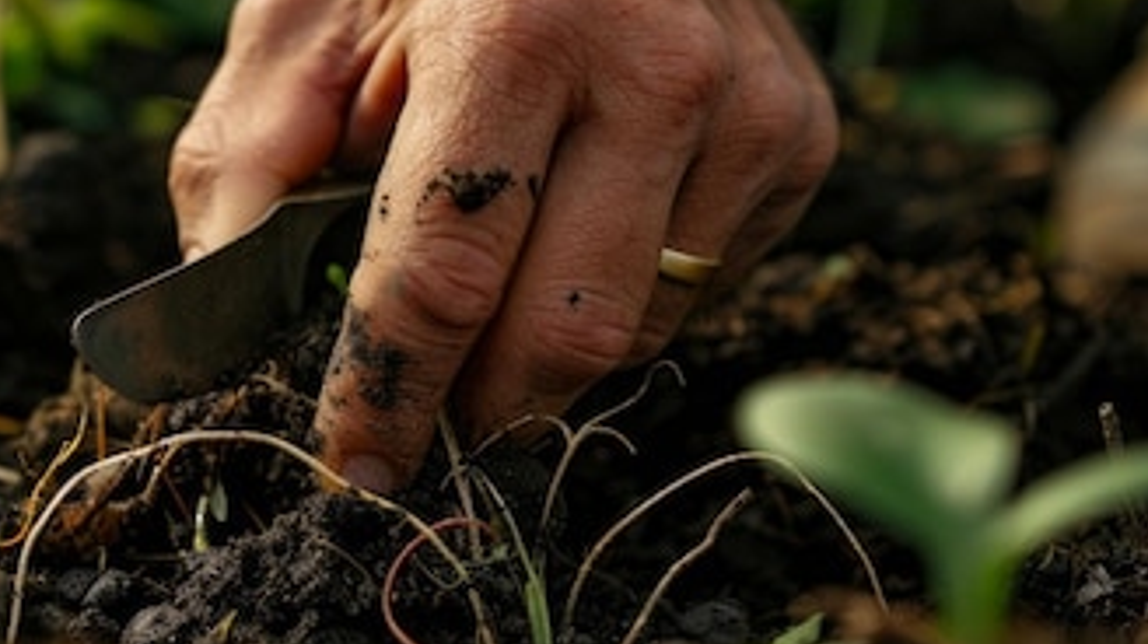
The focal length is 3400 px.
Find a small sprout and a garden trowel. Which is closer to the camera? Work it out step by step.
Small sprout: pixel (946, 484), depth ~ 42.9 cm
Garden trowel: pixel (222, 299), depth ~ 57.9 cm
Compare the depths: 42.9 < 57.9
Answer: small sprout
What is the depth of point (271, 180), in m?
0.590
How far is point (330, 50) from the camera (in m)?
0.596
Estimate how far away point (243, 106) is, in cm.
59.9
